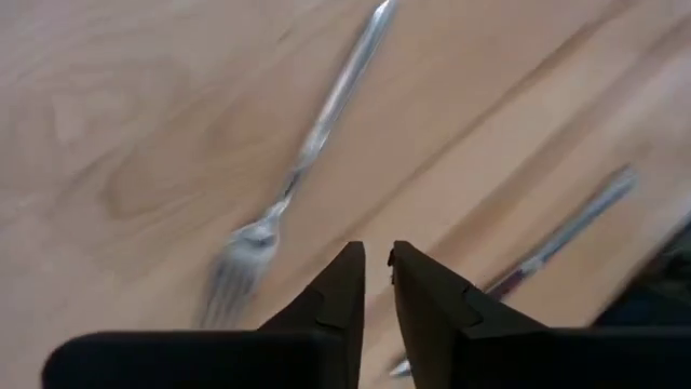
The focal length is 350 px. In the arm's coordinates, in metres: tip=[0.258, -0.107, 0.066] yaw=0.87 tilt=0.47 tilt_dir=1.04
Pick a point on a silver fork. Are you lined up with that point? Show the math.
Silver fork: pixel (289, 187)
Going straight down, the gripper lands at: (304, 202)
Gap right in the picture ≈ -0.006 m
Gap up in the picture ≈ 0.008 m
Picture right, in the arm's axes = (cos(yaw), sin(yaw)) = (cos(0.87), sin(0.87)) = (0.645, 0.764)
Picture up, in the arm's axes = (-sin(yaw), cos(yaw)) = (-0.764, 0.645)
Move = gap right × picture right + gap up × picture up = -0.006 × (0.645, 0.764) + 0.008 × (-0.764, 0.645) = (-0.010, 0.001) m
New position = tip + move = (0.258, -0.107) + (-0.010, 0.001) = (0.248, -0.106) m
Distance to move = √((-0.010)² + 0.001²) = 0.010 m
Lined up (within 0.02 m)? 0.010 < 0.02, so yes
